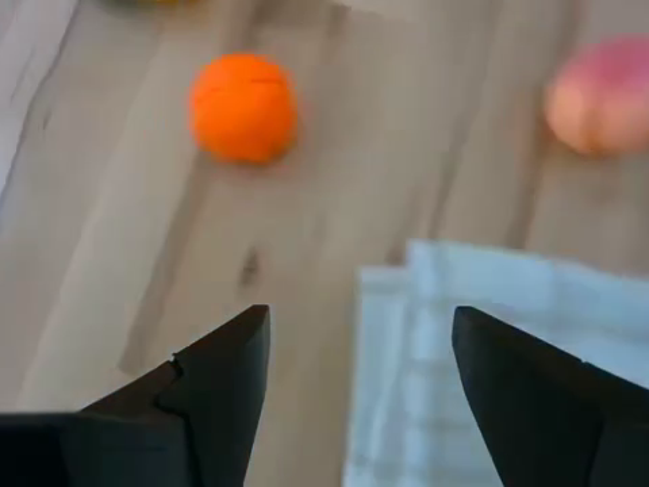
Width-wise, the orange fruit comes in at 5.0 cm.
